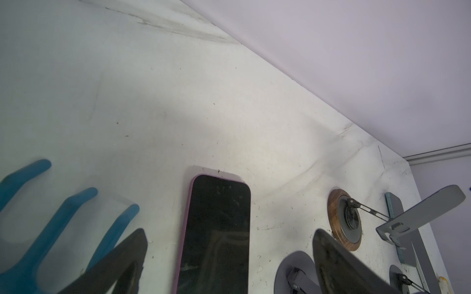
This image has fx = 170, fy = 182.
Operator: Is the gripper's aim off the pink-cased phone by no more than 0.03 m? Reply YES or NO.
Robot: NO
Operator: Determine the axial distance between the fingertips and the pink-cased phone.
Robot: Estimated 0.046 m.
